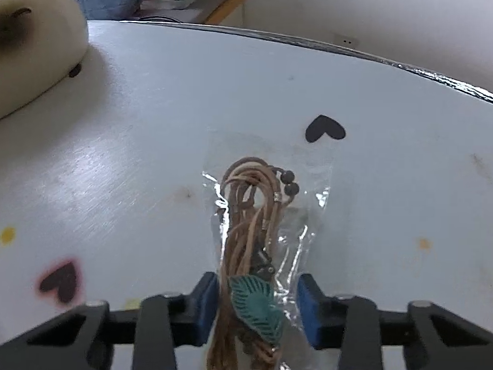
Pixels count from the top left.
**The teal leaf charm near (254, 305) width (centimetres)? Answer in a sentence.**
The estimated width of the teal leaf charm near (254, 305) is 1.5 cm.

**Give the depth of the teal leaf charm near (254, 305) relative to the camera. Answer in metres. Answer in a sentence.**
The estimated depth of the teal leaf charm near (254, 305) from the camera is 0.129 m.

